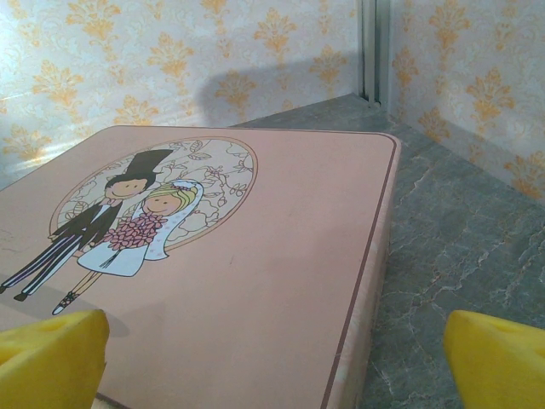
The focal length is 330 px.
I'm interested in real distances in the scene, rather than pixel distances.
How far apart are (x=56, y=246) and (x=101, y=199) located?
1.46 inches

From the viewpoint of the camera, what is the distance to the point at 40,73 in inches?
15.60

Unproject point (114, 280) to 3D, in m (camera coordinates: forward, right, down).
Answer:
(0.136, -0.066, 0.032)

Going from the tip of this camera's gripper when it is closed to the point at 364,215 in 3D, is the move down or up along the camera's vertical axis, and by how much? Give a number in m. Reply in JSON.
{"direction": "up", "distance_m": 0.029}

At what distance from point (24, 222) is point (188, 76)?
1.056 ft

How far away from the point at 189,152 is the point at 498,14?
1.011 ft

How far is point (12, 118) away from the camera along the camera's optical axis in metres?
0.41

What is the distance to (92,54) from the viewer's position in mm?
402

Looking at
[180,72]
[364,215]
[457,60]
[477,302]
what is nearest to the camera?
[364,215]

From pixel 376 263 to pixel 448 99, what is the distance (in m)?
0.35

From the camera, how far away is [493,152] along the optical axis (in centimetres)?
35.6

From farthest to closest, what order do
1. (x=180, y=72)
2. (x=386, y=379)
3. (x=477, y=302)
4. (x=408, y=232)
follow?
(x=180, y=72), (x=408, y=232), (x=477, y=302), (x=386, y=379)

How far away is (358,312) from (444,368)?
0.10 metres

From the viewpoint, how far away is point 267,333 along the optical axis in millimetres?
110

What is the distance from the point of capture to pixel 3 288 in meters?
0.14

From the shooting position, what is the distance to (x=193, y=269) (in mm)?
136

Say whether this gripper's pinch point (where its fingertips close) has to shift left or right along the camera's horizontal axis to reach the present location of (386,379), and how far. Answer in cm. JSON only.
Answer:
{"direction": "right", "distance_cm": 5.6}

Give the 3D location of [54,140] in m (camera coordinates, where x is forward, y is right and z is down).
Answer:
(0.437, -0.294, -0.082)

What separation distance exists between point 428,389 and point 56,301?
0.17 m

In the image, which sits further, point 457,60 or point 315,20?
point 315,20

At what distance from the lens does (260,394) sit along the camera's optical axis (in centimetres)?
9.6

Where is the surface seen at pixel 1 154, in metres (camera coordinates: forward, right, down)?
(0.428, -0.357, -0.061)

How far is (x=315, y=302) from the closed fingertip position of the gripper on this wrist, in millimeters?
27

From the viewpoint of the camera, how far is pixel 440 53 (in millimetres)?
384

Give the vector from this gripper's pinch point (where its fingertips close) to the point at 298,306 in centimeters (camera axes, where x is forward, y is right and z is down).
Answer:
(2.3, 0.7, 0.1)

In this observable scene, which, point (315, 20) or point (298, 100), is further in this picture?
point (298, 100)
